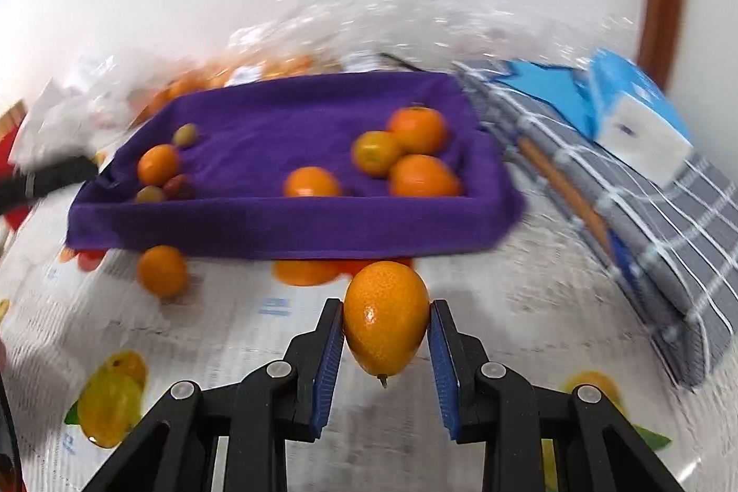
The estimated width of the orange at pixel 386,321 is 1.3 inches.
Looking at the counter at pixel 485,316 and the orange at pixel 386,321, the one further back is the counter.
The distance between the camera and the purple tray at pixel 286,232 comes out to 6.7 inches.
